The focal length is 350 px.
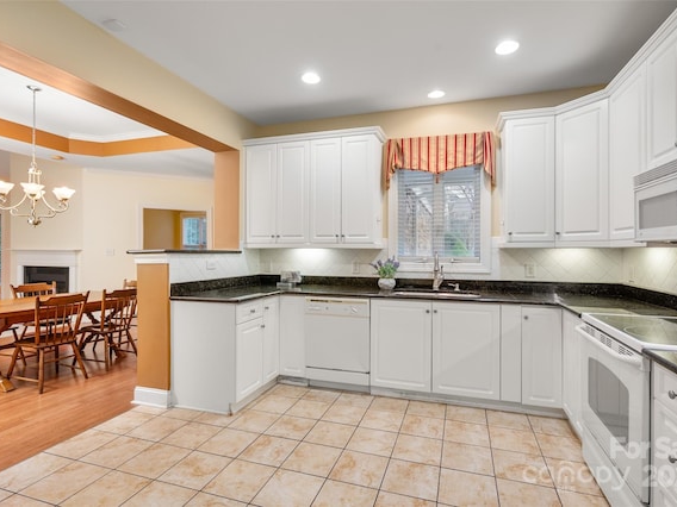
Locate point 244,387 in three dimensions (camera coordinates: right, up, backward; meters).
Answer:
(-0.76, -1.10, -2.90)

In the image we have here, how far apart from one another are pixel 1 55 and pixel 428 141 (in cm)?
312

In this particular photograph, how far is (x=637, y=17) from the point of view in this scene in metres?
2.16

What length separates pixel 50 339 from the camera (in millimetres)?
3631

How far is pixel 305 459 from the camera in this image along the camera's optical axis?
7.19ft

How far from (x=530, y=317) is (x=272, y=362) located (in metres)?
2.27

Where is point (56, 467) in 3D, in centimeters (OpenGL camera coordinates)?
(-170, -129, -217)

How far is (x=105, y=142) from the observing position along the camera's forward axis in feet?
17.1

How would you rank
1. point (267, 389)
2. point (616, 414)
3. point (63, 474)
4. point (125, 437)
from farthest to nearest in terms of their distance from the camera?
point (267, 389)
point (125, 437)
point (63, 474)
point (616, 414)

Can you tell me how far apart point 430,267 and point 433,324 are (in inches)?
30.9

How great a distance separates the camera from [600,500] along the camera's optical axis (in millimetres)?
1768

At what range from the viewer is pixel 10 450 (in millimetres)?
2375

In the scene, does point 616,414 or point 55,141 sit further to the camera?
point 55,141

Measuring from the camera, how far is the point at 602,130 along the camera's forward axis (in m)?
2.53

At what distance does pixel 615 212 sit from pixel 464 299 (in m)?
1.23

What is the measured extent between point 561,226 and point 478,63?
147 centimetres

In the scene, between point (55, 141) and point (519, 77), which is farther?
point (55, 141)

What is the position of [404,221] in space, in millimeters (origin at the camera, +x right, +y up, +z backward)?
(704, 334, -3659)

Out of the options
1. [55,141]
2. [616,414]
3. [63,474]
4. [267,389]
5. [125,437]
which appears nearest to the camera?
[616,414]

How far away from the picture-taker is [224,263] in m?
3.62

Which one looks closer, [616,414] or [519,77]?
[616,414]

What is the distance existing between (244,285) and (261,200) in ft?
3.11

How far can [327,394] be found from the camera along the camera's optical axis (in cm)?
319
